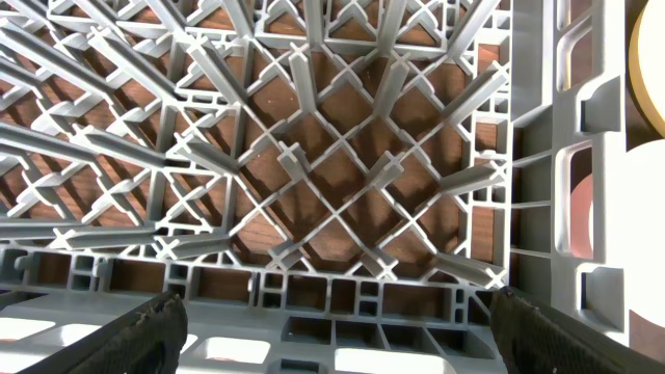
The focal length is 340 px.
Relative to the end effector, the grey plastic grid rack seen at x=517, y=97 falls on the right.
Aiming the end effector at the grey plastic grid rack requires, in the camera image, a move up.
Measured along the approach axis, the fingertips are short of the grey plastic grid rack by 178 millimeters.
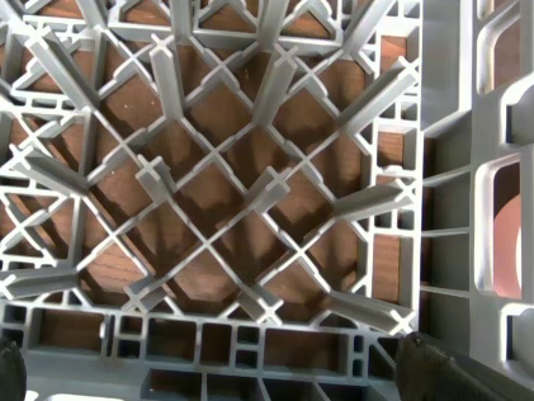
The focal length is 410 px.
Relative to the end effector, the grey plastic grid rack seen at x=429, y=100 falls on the right.
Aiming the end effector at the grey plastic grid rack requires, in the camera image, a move up.
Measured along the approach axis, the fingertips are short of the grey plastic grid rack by 177 millimeters.
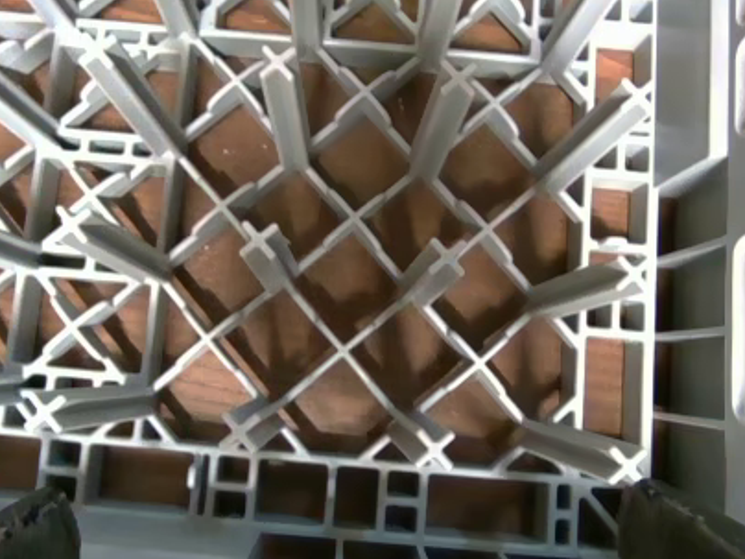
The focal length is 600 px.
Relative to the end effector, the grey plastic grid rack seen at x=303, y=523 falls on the left.
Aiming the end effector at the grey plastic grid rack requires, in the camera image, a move down.
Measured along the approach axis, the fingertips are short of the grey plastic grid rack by 107 millimeters.
